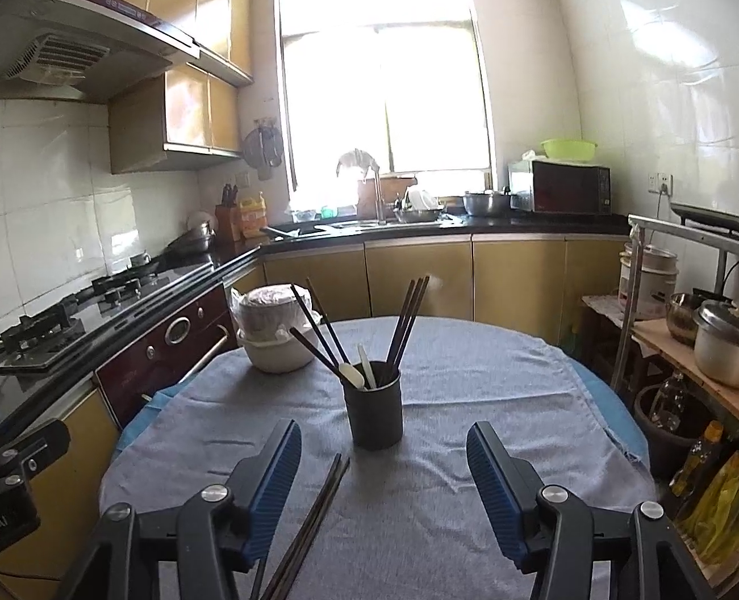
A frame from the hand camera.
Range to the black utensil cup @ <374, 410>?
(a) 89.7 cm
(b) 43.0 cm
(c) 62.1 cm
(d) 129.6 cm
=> (b)
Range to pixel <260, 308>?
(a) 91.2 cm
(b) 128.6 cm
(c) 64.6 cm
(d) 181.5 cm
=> (c)
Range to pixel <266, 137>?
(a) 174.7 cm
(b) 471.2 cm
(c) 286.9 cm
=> (a)
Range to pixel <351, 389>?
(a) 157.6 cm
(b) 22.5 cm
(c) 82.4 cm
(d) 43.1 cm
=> (d)
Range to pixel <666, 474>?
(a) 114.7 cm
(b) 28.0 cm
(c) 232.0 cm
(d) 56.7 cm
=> (d)
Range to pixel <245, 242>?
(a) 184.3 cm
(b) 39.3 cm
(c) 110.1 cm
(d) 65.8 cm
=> (a)
